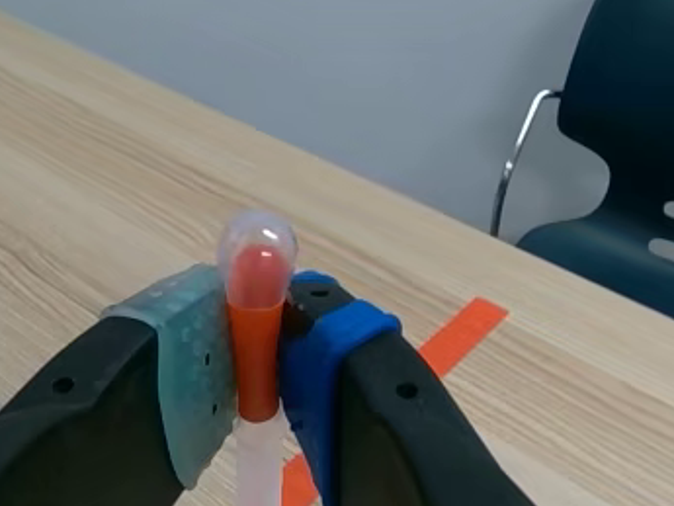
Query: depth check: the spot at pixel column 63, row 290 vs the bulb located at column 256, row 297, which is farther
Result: The spot at pixel column 63, row 290 is further.
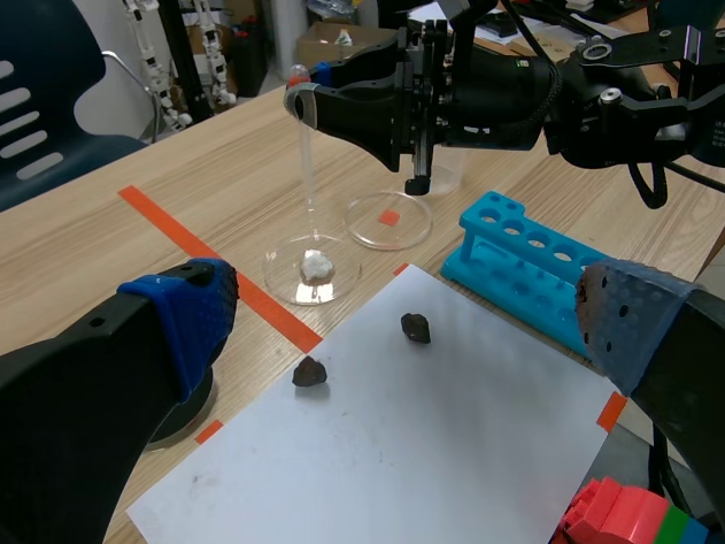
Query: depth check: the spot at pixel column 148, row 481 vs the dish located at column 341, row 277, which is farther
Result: The dish located at column 341, row 277 is further.
